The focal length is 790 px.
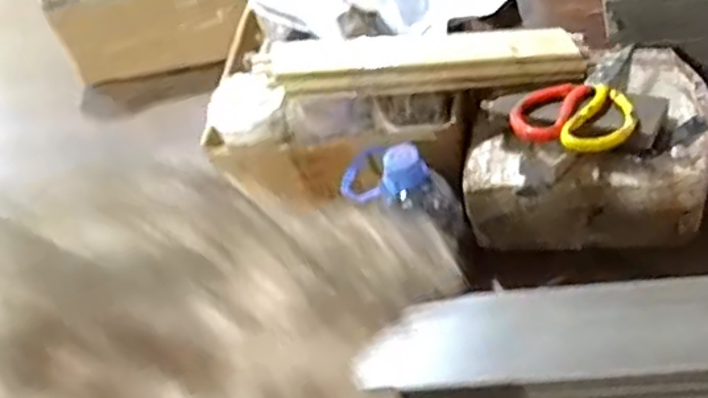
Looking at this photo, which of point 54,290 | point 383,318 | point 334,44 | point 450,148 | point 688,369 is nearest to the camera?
point 54,290

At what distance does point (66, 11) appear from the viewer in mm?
1024

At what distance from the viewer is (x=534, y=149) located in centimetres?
66.5

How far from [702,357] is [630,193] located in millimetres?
266

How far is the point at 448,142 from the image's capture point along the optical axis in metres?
0.728

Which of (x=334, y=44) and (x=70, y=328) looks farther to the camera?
(x=334, y=44)

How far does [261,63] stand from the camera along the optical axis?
2.383ft

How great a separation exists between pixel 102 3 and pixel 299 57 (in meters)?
0.330

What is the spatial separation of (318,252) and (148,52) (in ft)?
2.854

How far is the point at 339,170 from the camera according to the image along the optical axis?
0.757 m

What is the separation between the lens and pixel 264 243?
231 mm

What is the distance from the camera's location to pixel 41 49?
53.85 inches

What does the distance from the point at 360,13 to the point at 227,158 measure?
18.7cm

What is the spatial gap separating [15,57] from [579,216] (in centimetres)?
100.4

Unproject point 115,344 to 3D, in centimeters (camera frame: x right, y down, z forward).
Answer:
(-5.5, 3.5, 20.7)

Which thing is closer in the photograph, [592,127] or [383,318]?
[383,318]

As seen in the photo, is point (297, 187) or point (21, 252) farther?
point (297, 187)

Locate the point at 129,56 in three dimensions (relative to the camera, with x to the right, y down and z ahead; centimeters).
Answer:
(-26.4, -17.6, 105.3)

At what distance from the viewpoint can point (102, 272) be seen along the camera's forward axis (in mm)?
200

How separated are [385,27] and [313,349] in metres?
0.596

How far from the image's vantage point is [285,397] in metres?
0.220

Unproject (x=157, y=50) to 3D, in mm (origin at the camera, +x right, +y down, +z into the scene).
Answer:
(-232, -183, 1049)

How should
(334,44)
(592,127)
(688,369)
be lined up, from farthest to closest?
(334,44) > (592,127) > (688,369)
